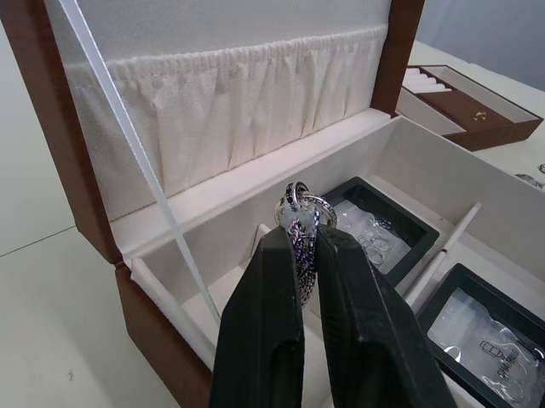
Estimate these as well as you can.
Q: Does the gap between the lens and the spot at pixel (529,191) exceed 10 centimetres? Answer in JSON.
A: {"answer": true}
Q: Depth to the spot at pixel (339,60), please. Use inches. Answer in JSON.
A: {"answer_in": 7.9}
